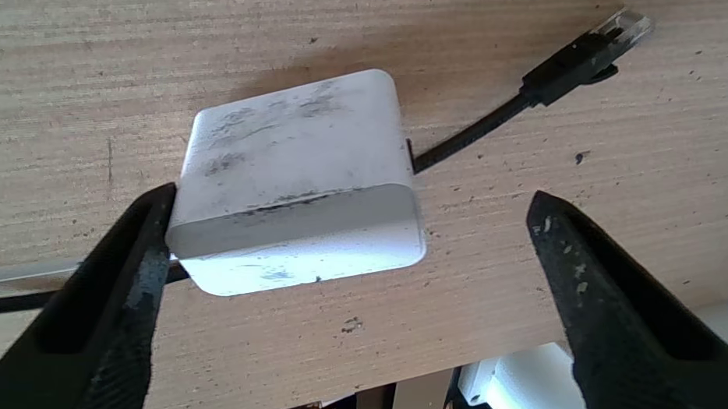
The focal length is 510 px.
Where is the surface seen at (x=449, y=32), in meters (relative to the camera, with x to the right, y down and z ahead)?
(0.025, -0.051, 0.157)

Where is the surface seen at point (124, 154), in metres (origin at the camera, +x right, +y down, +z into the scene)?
(-0.070, -0.015, 0.143)

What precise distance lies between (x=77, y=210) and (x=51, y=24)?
0.189ft

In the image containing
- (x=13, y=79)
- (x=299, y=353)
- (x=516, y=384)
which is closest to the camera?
(x=13, y=79)

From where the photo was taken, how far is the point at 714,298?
1.170 ft

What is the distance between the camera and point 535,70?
6.96 inches

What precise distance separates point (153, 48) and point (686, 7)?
17.5 centimetres

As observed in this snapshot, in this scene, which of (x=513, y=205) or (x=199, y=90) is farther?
(x=513, y=205)

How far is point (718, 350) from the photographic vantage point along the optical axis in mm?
81

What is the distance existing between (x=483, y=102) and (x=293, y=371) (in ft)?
0.509

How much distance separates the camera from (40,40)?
11.7 cm

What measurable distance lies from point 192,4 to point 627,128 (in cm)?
17.5

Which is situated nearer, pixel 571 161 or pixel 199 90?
pixel 199 90

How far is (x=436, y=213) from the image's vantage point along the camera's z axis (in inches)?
8.24

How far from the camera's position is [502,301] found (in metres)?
0.270

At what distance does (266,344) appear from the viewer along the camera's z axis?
22.5 cm

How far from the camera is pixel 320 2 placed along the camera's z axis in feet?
0.450
